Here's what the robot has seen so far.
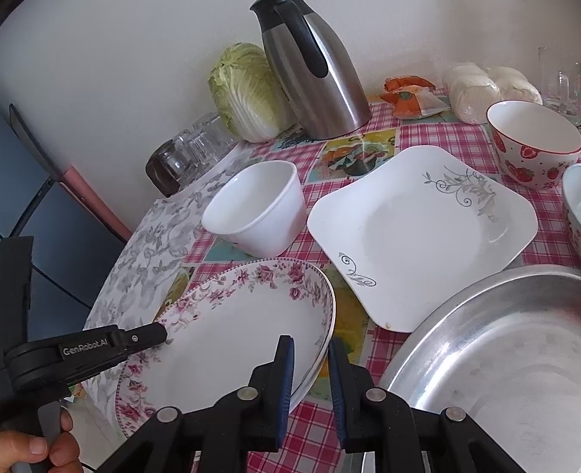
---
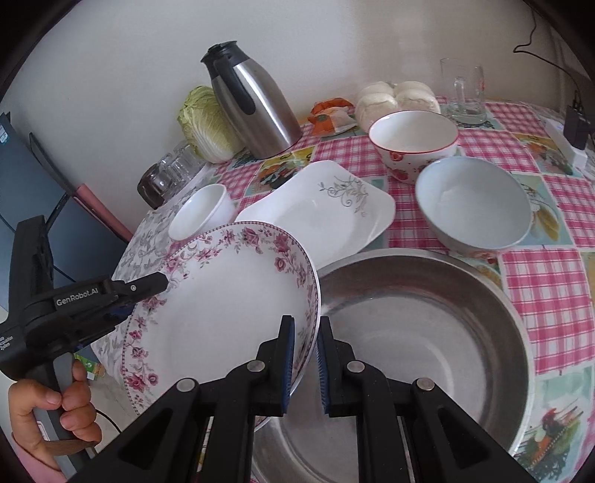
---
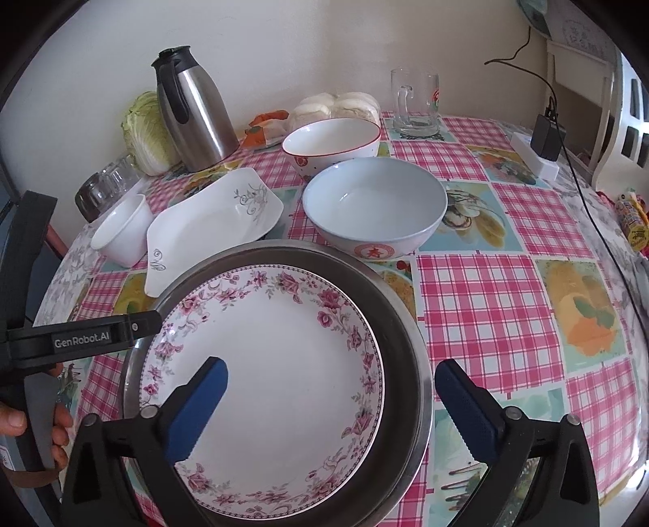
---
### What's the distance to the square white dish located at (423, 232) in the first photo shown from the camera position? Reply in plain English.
Relative to the camera, the square white dish located at (423, 232) in the first photo shown sits at a depth of 21.5 cm.

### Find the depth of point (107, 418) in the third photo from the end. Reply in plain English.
The scene depth at point (107, 418) in the third photo from the end is 24.3 cm.

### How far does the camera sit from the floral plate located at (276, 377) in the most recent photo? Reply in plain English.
The z-distance from the camera to the floral plate located at (276, 377) in the most recent photo is 16.7 cm.

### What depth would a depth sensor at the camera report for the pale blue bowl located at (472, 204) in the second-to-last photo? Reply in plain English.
The pale blue bowl located at (472, 204) in the second-to-last photo appears at a camera distance of 17.3 cm.

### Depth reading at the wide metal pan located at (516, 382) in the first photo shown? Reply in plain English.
The scene depth at the wide metal pan located at (516, 382) in the first photo shown is 10.2 cm.

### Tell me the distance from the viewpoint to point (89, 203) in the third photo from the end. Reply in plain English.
The distance from the camera to point (89, 203) in the third photo from the end comes out to 118.8 cm.

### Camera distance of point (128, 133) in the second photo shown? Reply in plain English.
Looking through the camera, point (128, 133) in the second photo shown is about 62.5 cm away.

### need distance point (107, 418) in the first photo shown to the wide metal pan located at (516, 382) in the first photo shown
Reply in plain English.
Measured in 3D, the distance from point (107, 418) in the first photo shown to the wide metal pan located at (516, 382) in the first photo shown is 47.3 cm.

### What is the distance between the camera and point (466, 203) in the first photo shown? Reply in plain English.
The photo places point (466, 203) in the first photo shown at a depth of 20.6 cm.

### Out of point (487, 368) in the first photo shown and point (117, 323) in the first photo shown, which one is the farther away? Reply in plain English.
Given point (487, 368) in the first photo shown and point (117, 323) in the first photo shown, the farther one from the lens is point (117, 323) in the first photo shown.

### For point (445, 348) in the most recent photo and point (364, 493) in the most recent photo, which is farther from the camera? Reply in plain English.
Comparing point (445, 348) in the most recent photo with point (364, 493) in the most recent photo, the object at greater depth is point (445, 348) in the most recent photo.

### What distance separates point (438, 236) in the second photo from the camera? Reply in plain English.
The range from the camera to point (438, 236) in the second photo is 16.0 cm.

